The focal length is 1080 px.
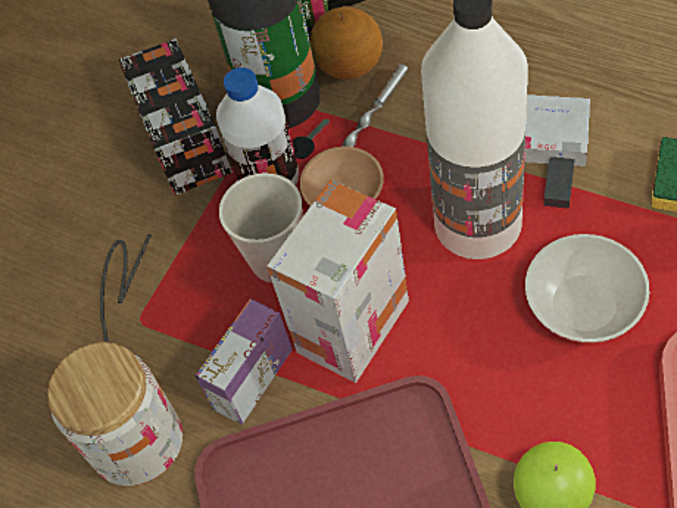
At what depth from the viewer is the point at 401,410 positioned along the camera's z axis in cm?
98.4

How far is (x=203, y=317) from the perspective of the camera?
106.3 cm

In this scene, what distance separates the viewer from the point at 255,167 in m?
1.07

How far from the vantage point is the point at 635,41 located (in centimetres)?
221.1

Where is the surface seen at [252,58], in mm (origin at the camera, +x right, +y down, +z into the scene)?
(-85, -193, 1075)

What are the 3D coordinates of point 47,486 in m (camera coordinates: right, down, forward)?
(-0.257, 0.206, 0.993)

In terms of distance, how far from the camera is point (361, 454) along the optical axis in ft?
3.17

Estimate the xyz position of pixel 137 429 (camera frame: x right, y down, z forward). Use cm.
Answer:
(-16.2, 14.2, 90.1)

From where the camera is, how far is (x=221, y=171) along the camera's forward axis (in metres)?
1.14

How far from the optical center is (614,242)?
3.311ft

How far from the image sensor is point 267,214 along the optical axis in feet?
3.51

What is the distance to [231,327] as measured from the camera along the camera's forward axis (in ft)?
3.17

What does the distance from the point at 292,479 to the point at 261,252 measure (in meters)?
0.21
